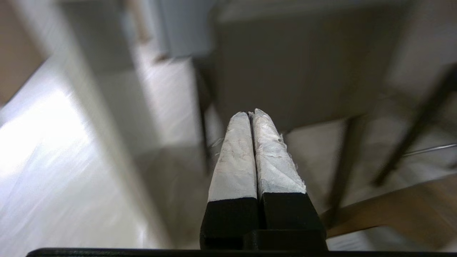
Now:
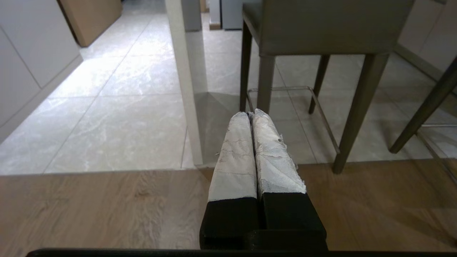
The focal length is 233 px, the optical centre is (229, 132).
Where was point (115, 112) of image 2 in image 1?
[50, 196]
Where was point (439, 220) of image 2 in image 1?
out of view
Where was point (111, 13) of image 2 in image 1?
[33, 57]
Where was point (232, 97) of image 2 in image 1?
[192, 149]
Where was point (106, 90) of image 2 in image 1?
[33, 166]
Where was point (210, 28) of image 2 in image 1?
[156, 62]
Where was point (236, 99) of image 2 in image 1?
[196, 151]
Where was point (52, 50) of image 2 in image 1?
out of view
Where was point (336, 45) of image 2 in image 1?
[317, 118]
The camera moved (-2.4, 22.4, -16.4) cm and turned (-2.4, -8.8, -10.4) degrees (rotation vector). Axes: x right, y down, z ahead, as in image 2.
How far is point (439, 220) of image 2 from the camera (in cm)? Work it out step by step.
In image 1: out of view, so can't triangulate
Depth ≈ 84.1 cm
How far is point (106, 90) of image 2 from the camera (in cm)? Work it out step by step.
In image 1: (33, 166)
Lens distortion: small
Corrected for the turn = (33, 166) rotated by (2.4, 8.8, 10.4) degrees = (86, 124)
Shift in y = 124 − 90 = 34 px
Pixels from centre = 124 − 132 = -8 px
Depth = (focal length × move down − pixels from centre × move ahead) / shift = (233 × 22.4 − (-8) × (-16.4)) / 34 = (5219.2 − 131.2) / 34 = 5088 / 34 = 149.6 cm
